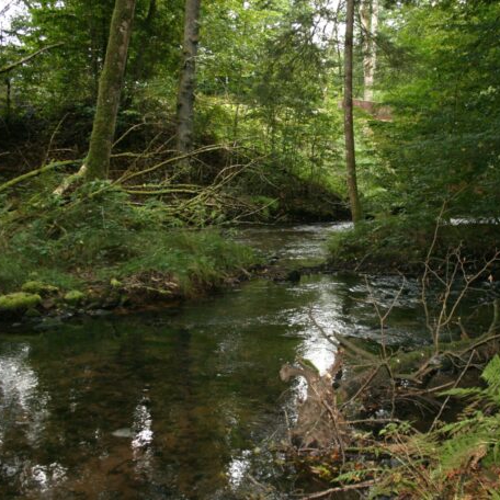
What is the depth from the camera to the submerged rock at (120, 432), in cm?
472.7
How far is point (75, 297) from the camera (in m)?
9.023
